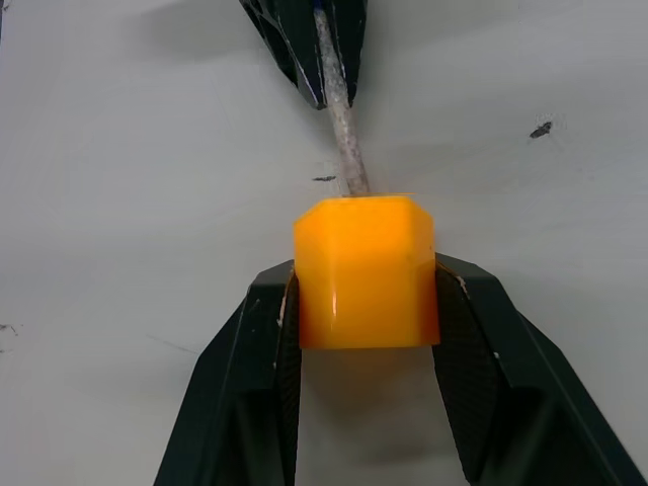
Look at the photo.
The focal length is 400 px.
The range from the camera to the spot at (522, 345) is 0.063 m.
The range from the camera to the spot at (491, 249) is 0.098 m.
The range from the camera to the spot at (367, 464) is 0.082 m.
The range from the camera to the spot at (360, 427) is 0.085 m.
